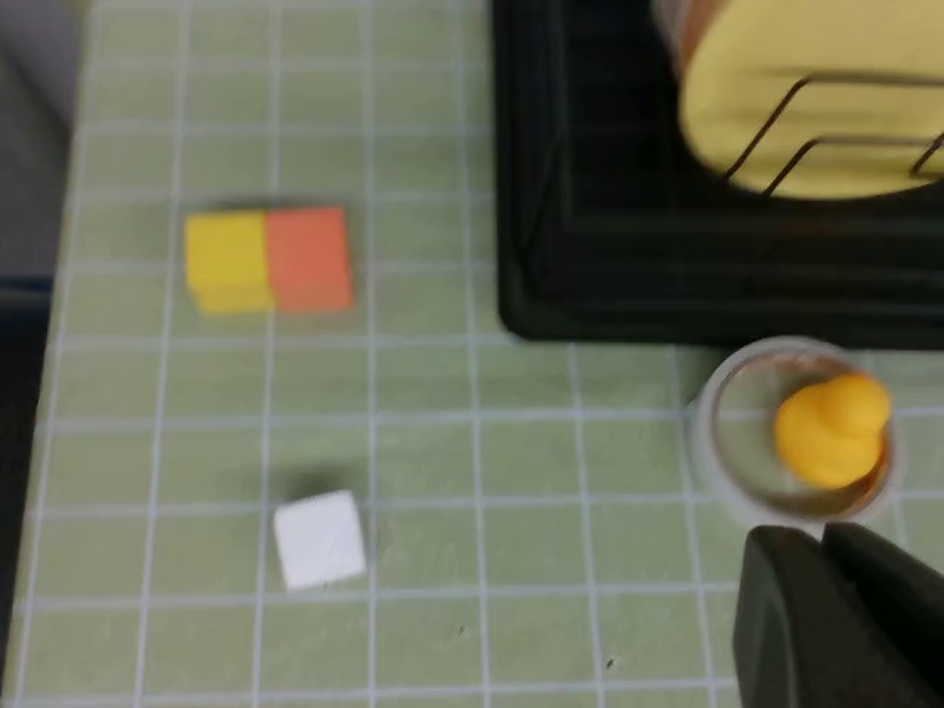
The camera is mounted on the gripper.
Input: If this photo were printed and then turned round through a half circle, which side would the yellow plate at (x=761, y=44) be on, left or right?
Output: Left
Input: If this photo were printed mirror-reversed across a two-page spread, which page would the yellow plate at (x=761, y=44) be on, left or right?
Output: Left
